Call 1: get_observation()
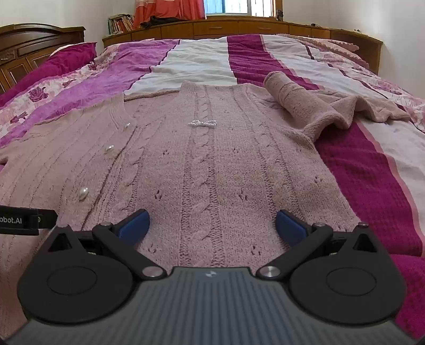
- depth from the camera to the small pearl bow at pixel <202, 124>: 24.3 centimeters
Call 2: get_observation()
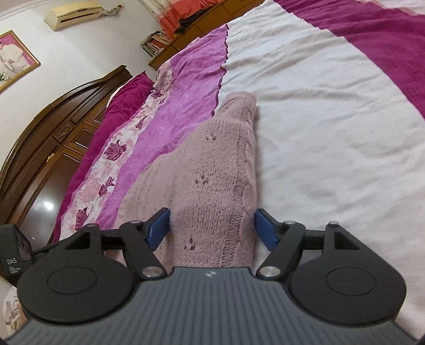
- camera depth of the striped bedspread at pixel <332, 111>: 17.0 centimeters
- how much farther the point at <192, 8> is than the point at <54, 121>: 71.1 centimeters
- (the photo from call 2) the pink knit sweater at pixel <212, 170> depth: 14.6 centimeters
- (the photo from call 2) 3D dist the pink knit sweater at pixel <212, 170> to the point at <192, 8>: 247.4 centimeters
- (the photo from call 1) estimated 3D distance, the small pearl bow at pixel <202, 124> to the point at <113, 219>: 15.7 centimeters
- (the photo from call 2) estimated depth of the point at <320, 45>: 25.0 centimeters
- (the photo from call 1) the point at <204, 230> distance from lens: 12.6 centimeters
